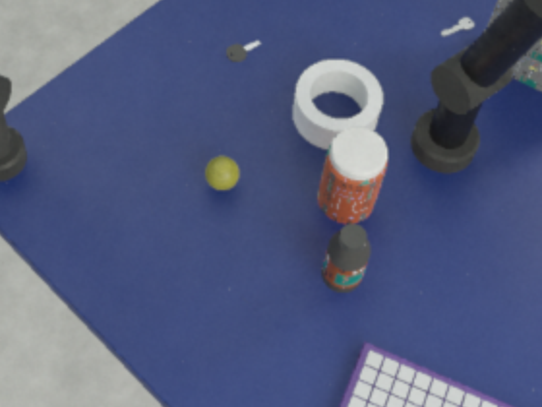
The jar near (353, 175) and the surface at (504, 303) sit about 24.6 cm from each other.
The distance from the camera to the jar near (353, 175) is 114.0 cm.
Measured in 3D, the distance from the ball near (221, 173) to the surface at (421, 148) is 25.8 cm.
A string stretched from the bottle near (345, 258) to the surface at (380, 349) would measure 11.4 cm.
From the viewpoint of this photo, the bottle near (345, 258) is 113.2 cm away.
The ball near (221, 173) appears at a camera distance of 122.1 cm.
Going straight from the surface at (440, 111) to the surface at (287, 82) covers 22.6 cm.
